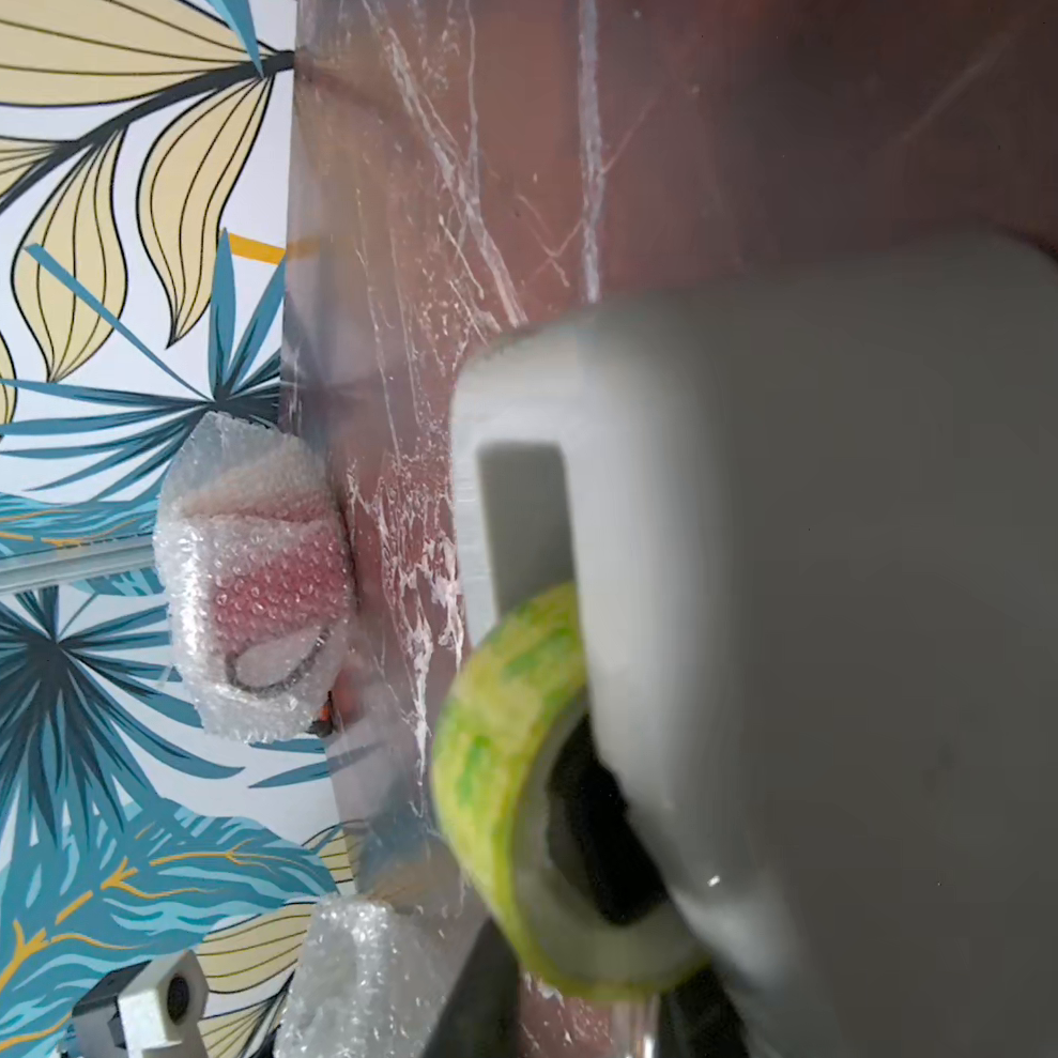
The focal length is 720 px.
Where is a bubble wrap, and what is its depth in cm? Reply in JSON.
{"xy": [247, 540], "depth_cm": 40.2}
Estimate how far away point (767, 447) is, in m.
0.05
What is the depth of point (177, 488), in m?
0.43
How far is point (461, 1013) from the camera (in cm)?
7.6
